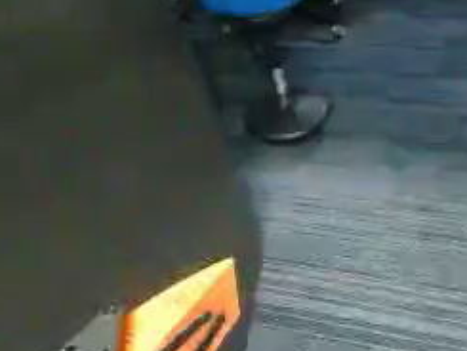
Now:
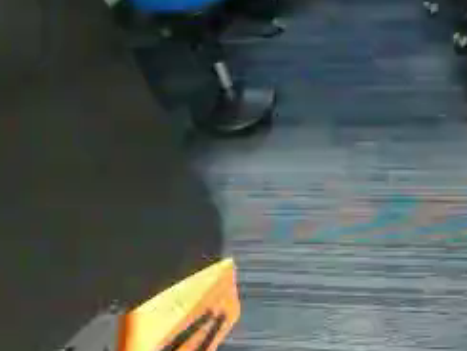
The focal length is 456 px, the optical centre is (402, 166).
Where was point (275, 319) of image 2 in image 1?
[306, 350]
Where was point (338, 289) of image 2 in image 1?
[377, 327]
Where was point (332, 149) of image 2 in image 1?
[382, 171]
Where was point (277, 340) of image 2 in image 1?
out of view
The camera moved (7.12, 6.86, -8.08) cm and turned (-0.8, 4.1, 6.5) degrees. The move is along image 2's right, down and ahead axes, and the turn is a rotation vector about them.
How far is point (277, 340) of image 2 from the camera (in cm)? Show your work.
Match in image 1: out of view, so can't triangulate
Estimated depth ≈ 112.6 cm
